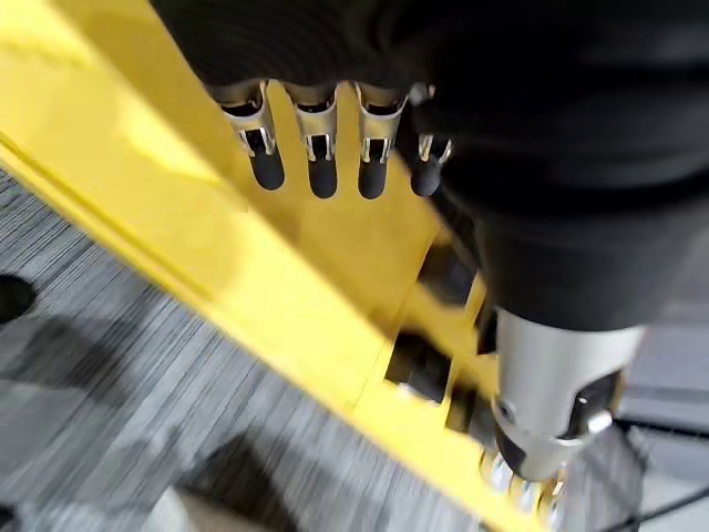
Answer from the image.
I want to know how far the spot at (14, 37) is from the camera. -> From the lens, the spot at (14, 37) is about 28.5 cm away.
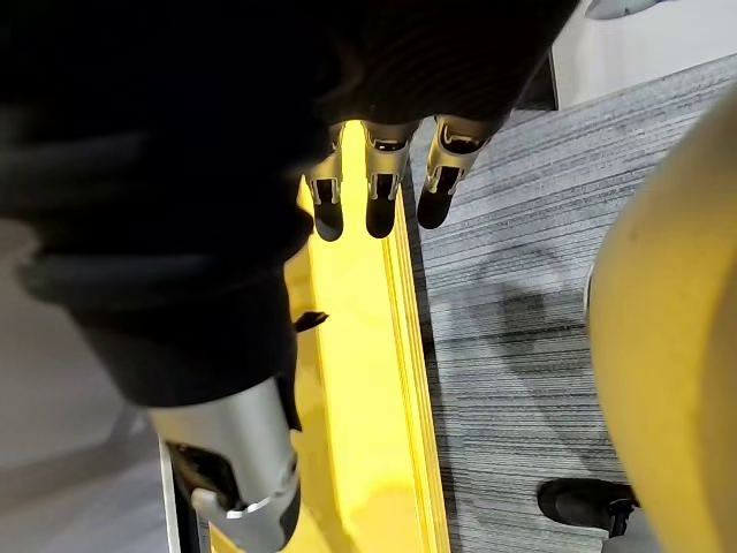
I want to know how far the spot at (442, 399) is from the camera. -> From the lens, the spot at (442, 399) is about 60.4 cm away.
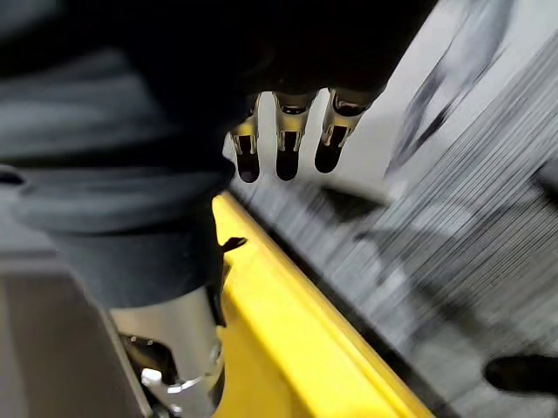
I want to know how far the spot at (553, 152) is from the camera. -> From the lens, the spot at (553, 152) is about 38.3 cm away.
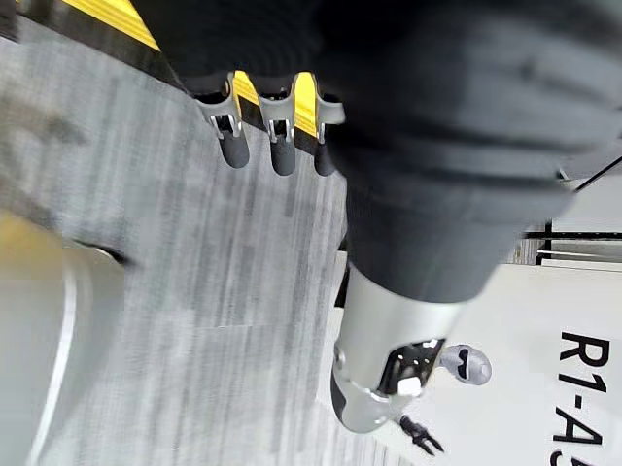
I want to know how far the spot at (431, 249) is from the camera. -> From the lens, the spot at (431, 249) is about 6.2 cm away.
